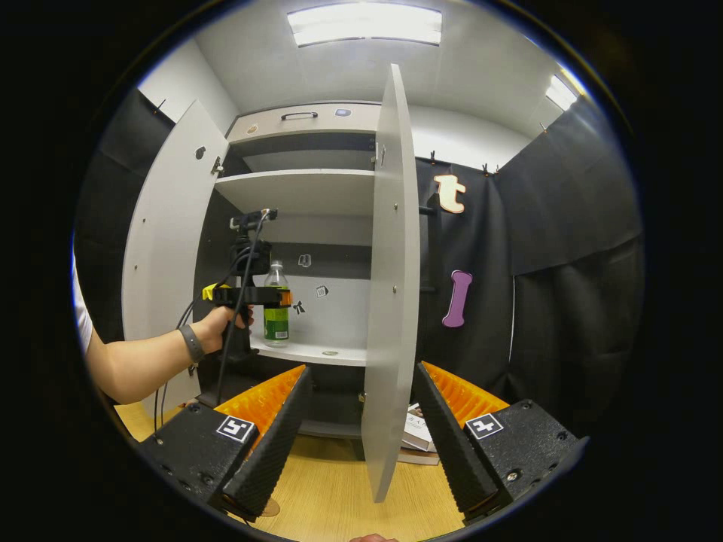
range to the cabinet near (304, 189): 61.0 centimetres
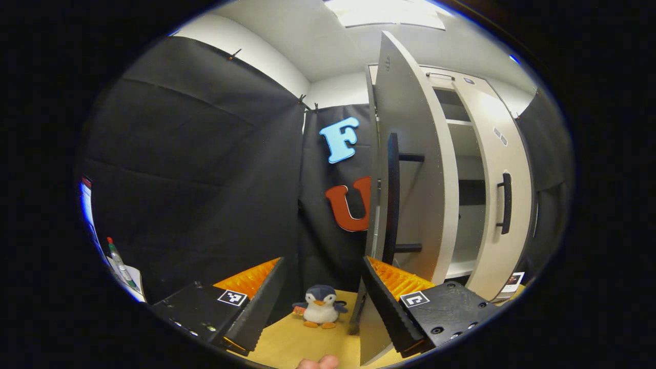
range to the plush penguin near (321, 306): 39.5 centimetres
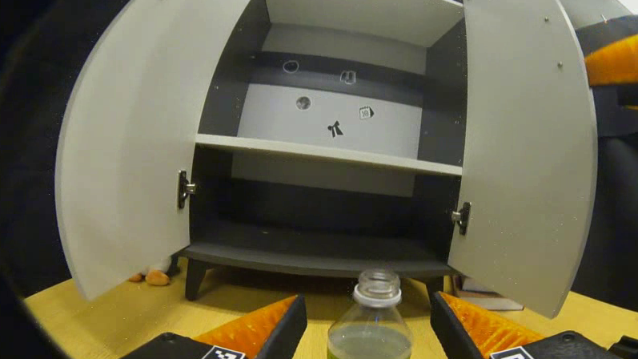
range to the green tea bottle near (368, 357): 12.1 centimetres
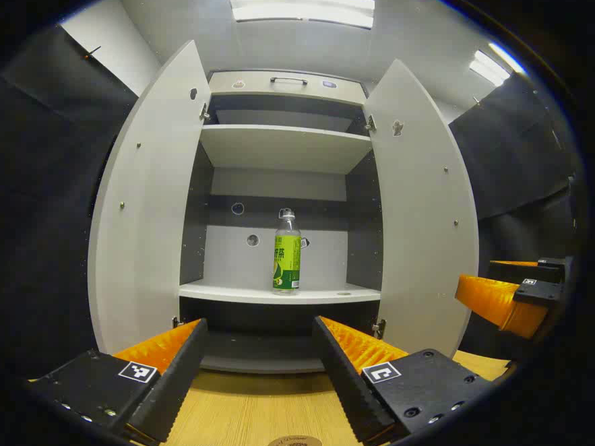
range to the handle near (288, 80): 54.9 centimetres
